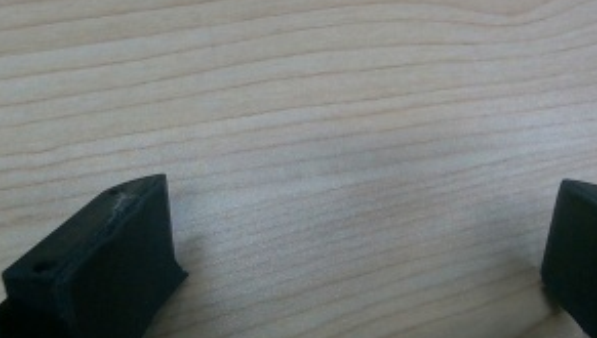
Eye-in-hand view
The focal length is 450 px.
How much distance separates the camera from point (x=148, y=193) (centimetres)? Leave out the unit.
8.2
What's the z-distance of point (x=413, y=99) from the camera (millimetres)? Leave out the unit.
121
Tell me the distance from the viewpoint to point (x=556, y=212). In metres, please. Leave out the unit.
0.080
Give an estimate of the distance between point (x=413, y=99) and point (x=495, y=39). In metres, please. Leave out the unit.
0.034
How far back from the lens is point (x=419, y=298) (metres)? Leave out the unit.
0.096
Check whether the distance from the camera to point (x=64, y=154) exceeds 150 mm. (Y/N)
N
